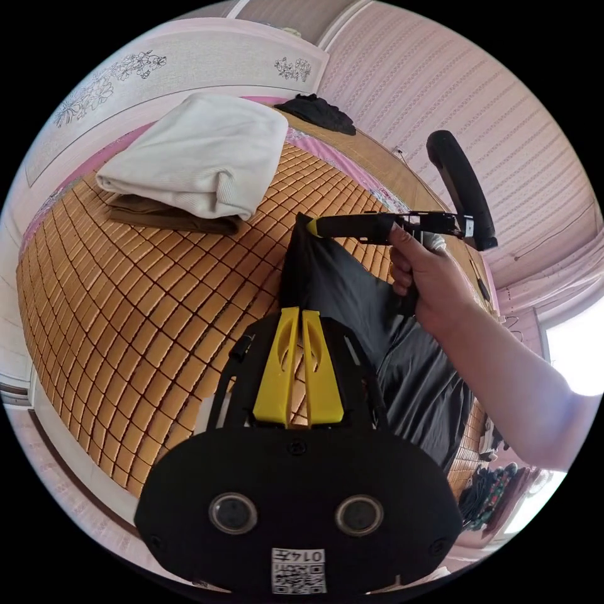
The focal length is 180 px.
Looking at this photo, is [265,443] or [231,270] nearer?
[265,443]

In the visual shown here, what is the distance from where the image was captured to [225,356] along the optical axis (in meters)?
0.204

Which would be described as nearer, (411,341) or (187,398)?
(187,398)

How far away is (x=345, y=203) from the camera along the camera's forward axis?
39.8cm

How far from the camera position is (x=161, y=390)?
159mm

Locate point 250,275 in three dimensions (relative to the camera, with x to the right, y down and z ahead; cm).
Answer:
(-8.1, -4.7, 25.1)

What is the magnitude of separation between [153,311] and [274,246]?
0.679 ft

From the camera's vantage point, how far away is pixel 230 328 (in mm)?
218

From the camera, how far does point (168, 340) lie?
0.181 meters

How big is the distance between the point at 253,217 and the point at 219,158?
0.141 m

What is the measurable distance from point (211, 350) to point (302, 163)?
1.682 feet

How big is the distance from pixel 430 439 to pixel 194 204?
627 mm

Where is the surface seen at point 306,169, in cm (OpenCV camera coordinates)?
(0.2, -37.4, 39.3)

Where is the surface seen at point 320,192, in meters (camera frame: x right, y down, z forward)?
(0.037, -0.280, 0.377)

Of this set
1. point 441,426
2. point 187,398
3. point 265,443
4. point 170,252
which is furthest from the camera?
point 441,426

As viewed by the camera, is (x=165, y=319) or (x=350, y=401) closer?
(x=350, y=401)

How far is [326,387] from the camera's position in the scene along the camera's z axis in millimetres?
70

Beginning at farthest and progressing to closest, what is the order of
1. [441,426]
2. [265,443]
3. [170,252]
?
[441,426]
[170,252]
[265,443]

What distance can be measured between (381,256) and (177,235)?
413 mm

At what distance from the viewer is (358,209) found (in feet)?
1.362

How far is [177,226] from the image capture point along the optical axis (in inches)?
8.56

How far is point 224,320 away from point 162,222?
19.7 centimetres

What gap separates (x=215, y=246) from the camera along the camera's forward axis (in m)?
0.241
